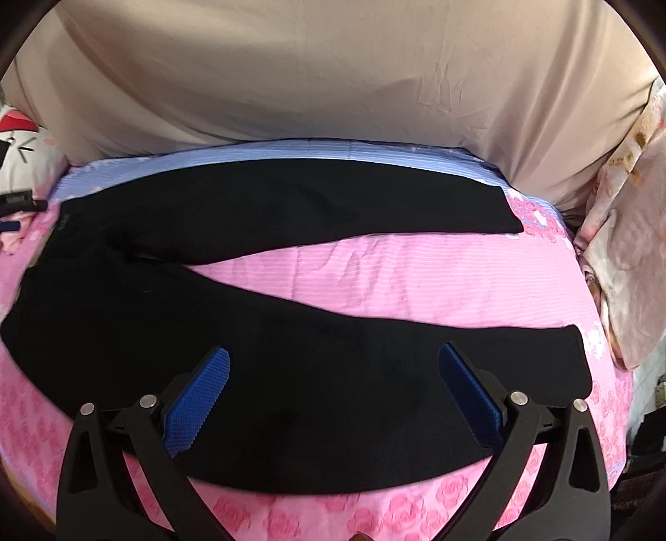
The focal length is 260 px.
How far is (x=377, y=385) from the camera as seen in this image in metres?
0.201

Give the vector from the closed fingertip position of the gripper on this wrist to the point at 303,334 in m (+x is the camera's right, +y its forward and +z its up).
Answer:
(-0.027, 0.095, -0.019)

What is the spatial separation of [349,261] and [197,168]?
0.941ft

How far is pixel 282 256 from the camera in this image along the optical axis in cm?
28.0

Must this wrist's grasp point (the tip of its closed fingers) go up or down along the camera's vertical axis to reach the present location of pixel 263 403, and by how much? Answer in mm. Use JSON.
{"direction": "down", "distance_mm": 70}

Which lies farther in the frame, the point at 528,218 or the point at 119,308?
the point at 528,218

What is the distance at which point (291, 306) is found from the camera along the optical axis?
0.239 meters

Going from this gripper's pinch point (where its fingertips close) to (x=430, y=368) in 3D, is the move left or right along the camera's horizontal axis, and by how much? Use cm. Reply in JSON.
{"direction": "right", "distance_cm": 8.9}

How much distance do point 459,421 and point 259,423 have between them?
0.568 ft

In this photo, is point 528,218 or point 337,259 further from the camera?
point 528,218

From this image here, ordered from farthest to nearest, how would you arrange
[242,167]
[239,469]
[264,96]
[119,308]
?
[242,167] → [264,96] → [119,308] → [239,469]

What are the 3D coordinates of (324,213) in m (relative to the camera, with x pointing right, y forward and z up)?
(-0.009, 0.315, 0.073)

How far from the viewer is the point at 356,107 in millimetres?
314

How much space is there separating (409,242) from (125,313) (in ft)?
1.123

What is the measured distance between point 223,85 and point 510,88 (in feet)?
1.388

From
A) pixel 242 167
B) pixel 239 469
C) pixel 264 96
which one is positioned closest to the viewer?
pixel 239 469

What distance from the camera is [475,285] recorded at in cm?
27.7

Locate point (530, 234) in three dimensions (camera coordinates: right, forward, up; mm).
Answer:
(350, 349, 66)

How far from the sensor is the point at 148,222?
26.6 centimetres

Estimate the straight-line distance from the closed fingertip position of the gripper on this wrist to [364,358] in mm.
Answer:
99

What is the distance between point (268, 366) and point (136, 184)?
0.374 meters

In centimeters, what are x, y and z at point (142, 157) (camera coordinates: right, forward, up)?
(-41.7, 40.7, 25.3)

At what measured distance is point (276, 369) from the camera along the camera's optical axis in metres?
0.202

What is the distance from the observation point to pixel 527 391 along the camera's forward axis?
0.640 ft

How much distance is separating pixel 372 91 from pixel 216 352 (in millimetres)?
350

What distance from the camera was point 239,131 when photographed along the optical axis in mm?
371
